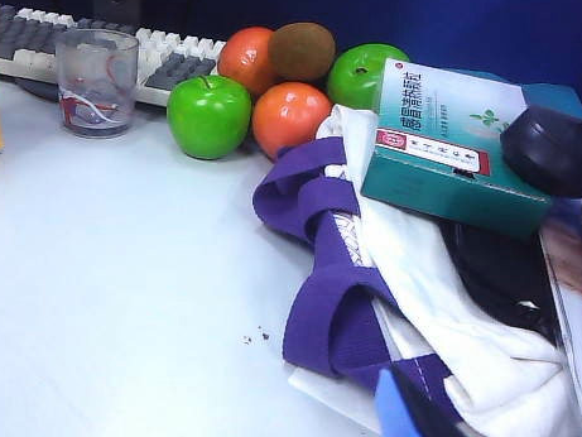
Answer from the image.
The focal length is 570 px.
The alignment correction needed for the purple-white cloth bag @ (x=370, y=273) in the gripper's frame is 3.7 in right and 5.8 in down.
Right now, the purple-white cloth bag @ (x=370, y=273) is 9.9 in from the gripper tips.
